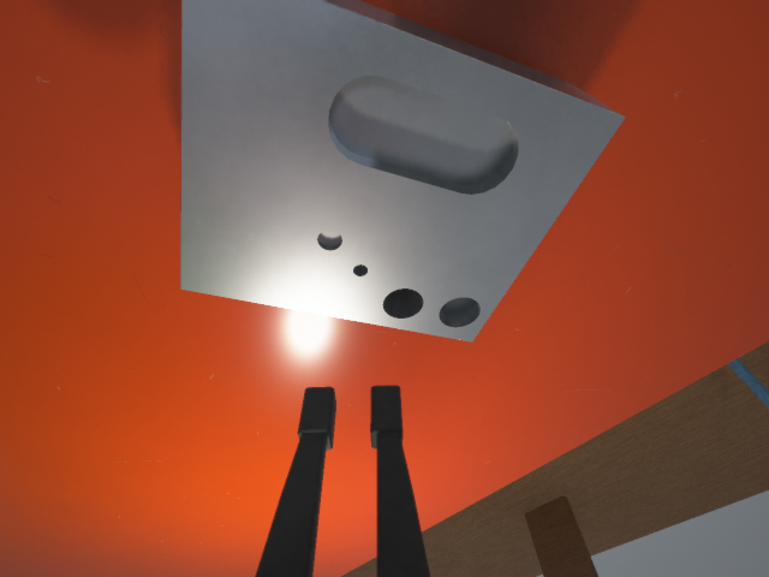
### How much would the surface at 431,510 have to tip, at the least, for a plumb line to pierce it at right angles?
0 deg

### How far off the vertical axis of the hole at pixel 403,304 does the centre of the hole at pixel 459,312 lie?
0.041 meters

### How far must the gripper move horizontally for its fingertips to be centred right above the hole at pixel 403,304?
0.081 meters

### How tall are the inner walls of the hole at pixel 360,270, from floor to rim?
0.008 meters

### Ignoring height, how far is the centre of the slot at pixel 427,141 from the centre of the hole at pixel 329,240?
0.077 meters

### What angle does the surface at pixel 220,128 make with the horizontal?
0 deg

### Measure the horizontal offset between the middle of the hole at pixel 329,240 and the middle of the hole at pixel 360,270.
0.029 meters

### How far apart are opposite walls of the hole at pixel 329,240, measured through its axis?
0.014 meters

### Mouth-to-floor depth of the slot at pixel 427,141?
0.012 meters

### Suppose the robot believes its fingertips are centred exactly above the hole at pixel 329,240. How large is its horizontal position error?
0.026 meters

